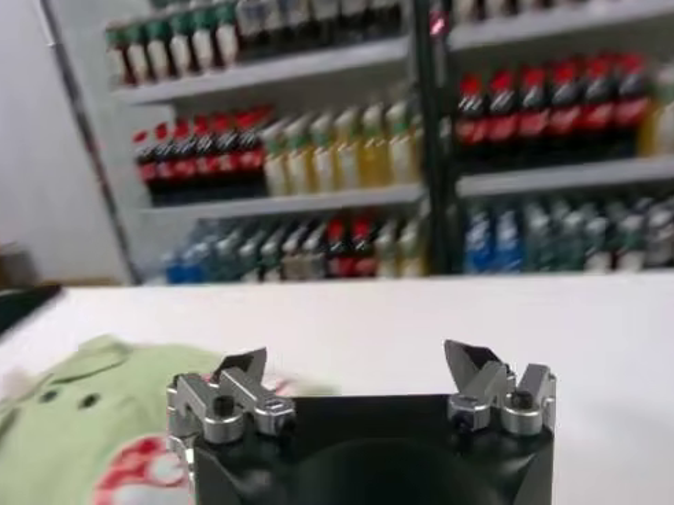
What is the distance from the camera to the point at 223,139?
135.4cm

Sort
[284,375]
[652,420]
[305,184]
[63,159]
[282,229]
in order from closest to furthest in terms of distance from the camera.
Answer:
[652,420], [284,375], [305,184], [282,229], [63,159]

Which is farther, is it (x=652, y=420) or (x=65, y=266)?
(x=65, y=266)

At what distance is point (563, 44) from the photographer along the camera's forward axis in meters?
1.287

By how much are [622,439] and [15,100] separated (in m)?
2.685

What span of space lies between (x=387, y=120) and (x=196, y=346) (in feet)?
3.064

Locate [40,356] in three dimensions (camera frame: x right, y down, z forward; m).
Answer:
(-0.326, 0.114, 0.502)

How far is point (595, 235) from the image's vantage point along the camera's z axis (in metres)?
1.145

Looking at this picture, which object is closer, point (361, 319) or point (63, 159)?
point (361, 319)

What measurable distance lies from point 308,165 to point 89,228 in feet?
5.237

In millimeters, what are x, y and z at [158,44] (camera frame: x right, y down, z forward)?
(-512, -597, 1319)

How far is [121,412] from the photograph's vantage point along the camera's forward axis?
38.3 cm

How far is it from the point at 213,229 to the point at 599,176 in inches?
48.91

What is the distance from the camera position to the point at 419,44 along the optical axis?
1.025 metres

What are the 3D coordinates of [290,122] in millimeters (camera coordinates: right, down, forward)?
(-142, -395, 1399)

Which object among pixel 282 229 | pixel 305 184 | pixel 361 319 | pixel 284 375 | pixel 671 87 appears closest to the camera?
pixel 284 375

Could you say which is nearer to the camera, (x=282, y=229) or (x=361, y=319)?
(x=361, y=319)

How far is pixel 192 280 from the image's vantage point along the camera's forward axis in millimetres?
1523

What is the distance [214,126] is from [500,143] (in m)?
0.825

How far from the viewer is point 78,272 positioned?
250.7 centimetres

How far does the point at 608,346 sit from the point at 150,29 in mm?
1413

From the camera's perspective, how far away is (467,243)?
1.259m

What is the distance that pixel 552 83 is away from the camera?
1102 millimetres
